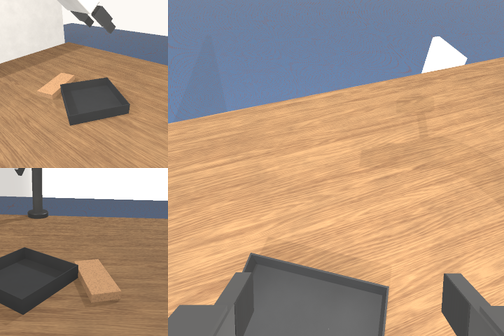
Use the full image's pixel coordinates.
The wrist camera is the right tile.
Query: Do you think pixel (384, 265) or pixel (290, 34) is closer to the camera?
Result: Pixel (384, 265)
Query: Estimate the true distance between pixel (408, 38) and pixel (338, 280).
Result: 2.73m
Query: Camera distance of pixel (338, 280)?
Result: 0.37m
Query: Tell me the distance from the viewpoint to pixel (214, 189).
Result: 0.48m
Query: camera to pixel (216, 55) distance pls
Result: 2.29m
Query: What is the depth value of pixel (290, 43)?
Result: 2.47m
